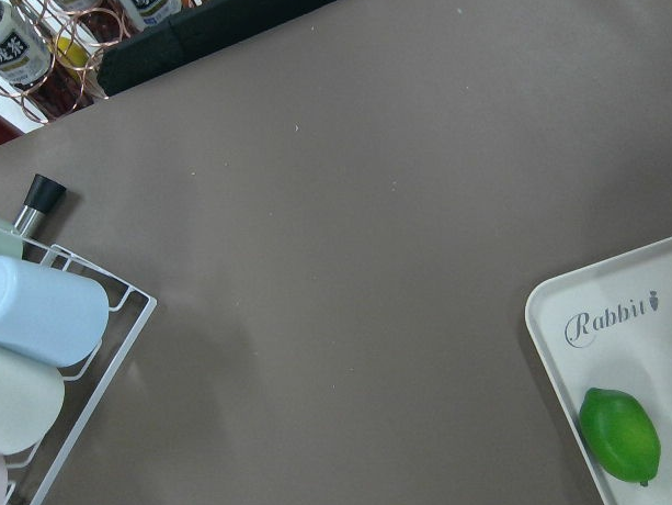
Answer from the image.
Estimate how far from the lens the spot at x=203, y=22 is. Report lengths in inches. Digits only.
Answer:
22.2
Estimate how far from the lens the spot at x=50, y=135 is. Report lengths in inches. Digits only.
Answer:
23.0
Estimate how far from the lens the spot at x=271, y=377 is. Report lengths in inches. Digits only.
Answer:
18.5
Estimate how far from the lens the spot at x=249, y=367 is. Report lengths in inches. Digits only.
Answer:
18.7
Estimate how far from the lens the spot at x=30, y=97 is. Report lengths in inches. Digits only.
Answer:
25.3
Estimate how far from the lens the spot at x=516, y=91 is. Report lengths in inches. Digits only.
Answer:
20.4
